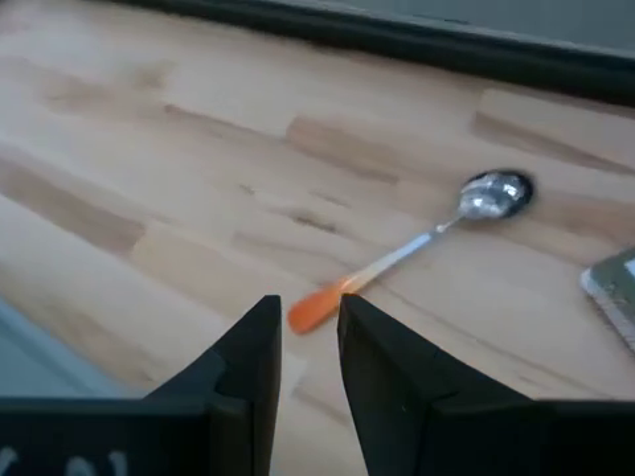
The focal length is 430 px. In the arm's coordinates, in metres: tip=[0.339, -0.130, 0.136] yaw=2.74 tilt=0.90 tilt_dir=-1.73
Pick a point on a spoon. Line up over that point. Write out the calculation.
Spoon: pixel (498, 192)
Spot straight below the gripper: (366, 399)
Error right in the image ≈ 0.089 m
Error up in the image ≈ 0.111 m
Image right, in the arm's axes = (cos(yaw), sin(yaw)) = (cos(2.74), sin(2.74)) = (-0.920, 0.391)
Image up, in the arm's axes = (-sin(yaw), cos(yaw)) = (-0.391, -0.920)
Move = error right × image right + error up × image up = 0.089 × (-0.920, 0.391) + 0.111 × (-0.391, -0.920) = (-0.125, -0.067) m
Goal = tip + move = (0.339, -0.130) + (-0.125, -0.067) = (0.214, -0.197) m
Length of the move = √((-0.125)² + (-0.067)²) = 0.142 m
Lined up before moving (within 0.02 m)? 0.142 ≥ 0.02, so no
